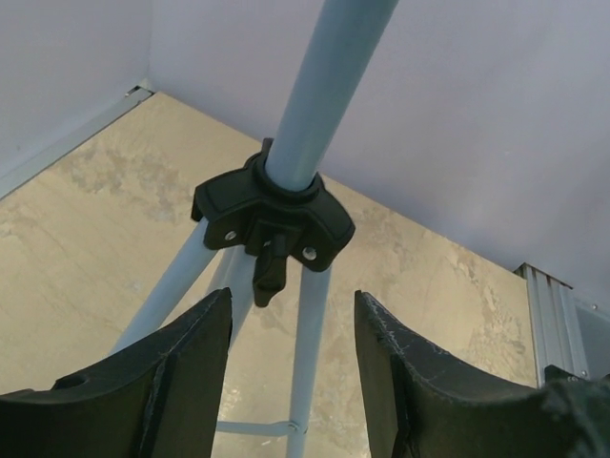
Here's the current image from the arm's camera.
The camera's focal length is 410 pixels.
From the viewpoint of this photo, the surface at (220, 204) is 145 millimeters away.
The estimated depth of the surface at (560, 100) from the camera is 532 millimeters.
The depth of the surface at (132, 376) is 75 millimeters.
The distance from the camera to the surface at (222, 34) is 625 millimeters.
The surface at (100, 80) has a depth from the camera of 597 millimeters.
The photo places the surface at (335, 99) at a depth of 127 millimeters.
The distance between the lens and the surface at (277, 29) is 593 millimeters.
